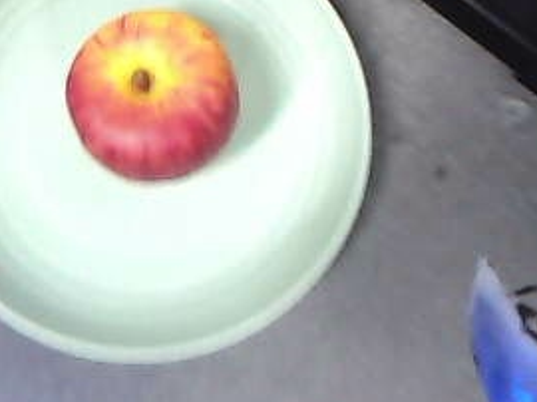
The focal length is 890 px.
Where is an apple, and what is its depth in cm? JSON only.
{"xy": [152, 90], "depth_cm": 34.0}
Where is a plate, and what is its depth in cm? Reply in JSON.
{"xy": [108, 267], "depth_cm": 39.6}
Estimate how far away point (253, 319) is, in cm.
37.6
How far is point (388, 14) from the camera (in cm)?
41.5
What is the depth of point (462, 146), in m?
0.408
